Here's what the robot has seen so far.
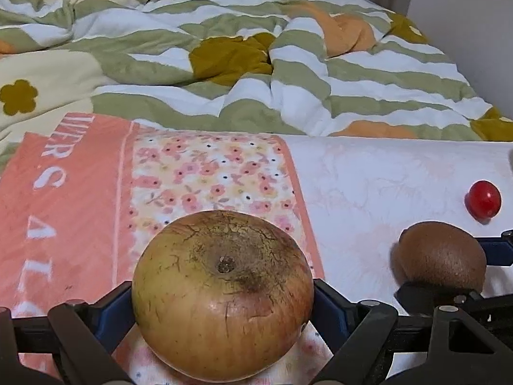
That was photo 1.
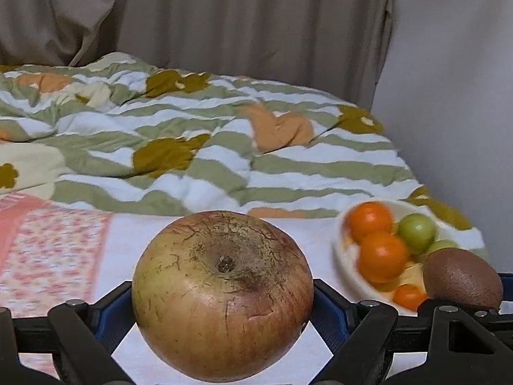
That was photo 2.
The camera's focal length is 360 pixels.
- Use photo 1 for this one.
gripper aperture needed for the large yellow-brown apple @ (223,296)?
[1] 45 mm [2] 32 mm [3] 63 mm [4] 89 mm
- 3
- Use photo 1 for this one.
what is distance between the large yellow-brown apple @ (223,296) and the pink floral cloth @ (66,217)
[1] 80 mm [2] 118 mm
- 2
